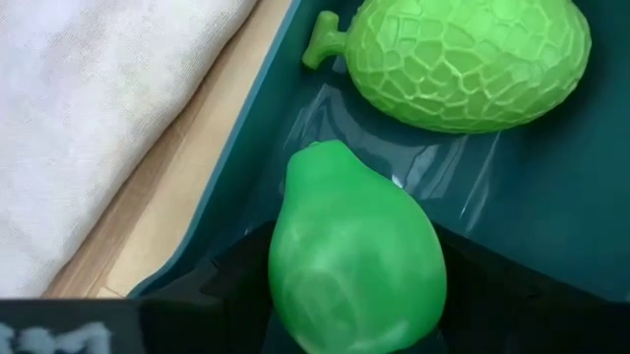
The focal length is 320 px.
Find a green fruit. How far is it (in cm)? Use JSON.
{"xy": [465, 65], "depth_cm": 8.3}
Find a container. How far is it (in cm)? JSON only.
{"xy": [524, 186], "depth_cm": 10.9}
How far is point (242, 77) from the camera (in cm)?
12.8
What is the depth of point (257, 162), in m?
0.11
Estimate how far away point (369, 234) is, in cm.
7.1
